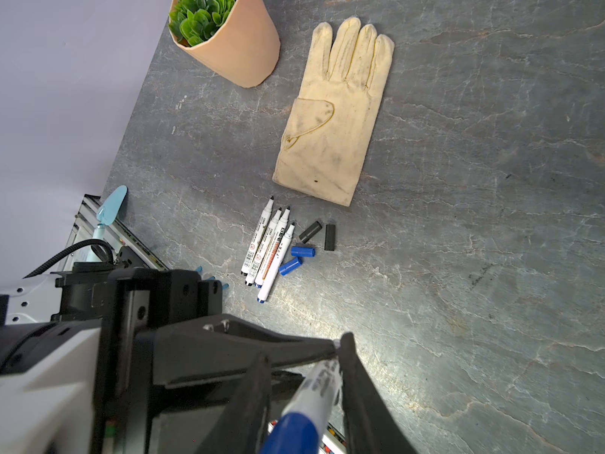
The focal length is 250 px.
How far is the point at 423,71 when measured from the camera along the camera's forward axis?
1.061 feet

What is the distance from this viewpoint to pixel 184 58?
534 millimetres

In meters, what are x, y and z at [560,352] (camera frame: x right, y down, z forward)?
(0.252, 0.114, 0.249)

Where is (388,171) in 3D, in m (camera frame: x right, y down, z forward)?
(0.113, -0.068, 0.333)

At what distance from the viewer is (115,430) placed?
116 millimetres

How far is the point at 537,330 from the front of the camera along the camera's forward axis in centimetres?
25.8

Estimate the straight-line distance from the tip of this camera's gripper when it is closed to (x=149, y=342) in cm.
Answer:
7.1

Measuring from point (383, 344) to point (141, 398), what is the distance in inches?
10.84

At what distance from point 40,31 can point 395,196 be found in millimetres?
693

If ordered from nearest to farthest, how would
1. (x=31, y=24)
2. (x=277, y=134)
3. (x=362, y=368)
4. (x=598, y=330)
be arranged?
(x=362, y=368) < (x=598, y=330) < (x=277, y=134) < (x=31, y=24)

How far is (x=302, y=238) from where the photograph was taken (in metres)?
0.36

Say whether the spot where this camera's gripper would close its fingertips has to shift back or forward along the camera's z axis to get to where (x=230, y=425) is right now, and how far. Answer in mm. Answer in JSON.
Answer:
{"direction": "back", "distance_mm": 34}

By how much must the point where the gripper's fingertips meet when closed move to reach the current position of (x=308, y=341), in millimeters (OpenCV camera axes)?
(3, 5, 31)

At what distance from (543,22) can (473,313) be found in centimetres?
31.2

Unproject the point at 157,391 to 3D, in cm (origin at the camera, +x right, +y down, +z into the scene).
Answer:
(-6.4, 6.8, 11.6)

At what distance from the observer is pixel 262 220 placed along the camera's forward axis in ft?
1.30

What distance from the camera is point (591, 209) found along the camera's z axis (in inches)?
9.71

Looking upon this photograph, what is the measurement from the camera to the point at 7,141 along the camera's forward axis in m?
0.50

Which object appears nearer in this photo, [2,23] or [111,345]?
[111,345]

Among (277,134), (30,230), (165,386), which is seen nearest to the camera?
(165,386)

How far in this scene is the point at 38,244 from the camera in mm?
625

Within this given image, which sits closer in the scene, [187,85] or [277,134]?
[277,134]

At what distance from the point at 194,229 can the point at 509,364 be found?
1.583ft

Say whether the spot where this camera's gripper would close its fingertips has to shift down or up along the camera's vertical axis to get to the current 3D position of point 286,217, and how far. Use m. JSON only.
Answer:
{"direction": "up", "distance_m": 0.061}

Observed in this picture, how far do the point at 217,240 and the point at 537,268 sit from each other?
433 mm

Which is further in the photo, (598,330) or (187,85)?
(187,85)

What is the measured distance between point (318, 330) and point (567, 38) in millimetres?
426
